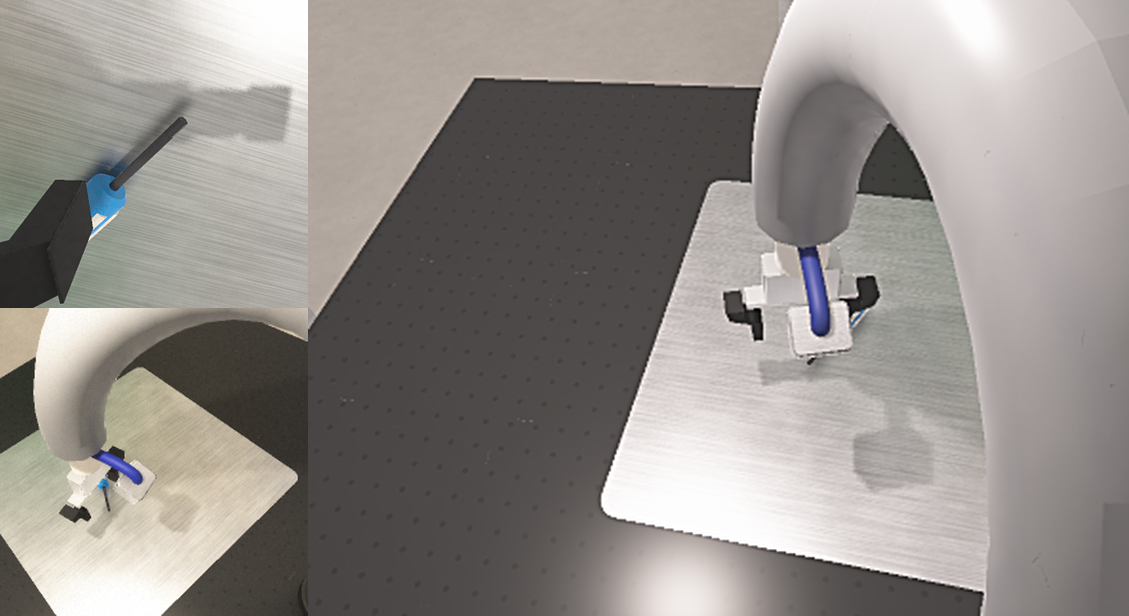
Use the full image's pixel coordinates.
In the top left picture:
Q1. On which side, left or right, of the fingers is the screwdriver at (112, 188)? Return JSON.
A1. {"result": "left"}

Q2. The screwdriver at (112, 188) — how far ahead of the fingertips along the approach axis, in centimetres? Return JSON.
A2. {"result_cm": 6.6}

